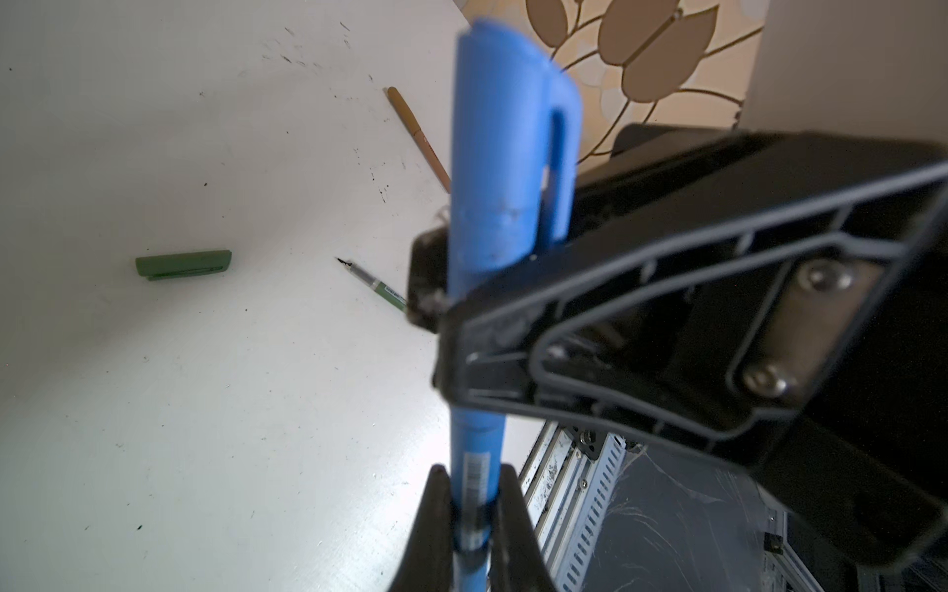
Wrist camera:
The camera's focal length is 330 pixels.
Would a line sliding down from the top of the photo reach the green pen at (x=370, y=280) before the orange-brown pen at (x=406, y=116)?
No
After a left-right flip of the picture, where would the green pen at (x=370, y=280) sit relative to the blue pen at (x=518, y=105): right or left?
Right
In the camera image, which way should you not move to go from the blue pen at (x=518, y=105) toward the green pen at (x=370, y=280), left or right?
Right
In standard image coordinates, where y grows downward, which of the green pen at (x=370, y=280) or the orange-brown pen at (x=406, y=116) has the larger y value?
The green pen
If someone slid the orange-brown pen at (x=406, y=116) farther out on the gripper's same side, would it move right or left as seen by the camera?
Left
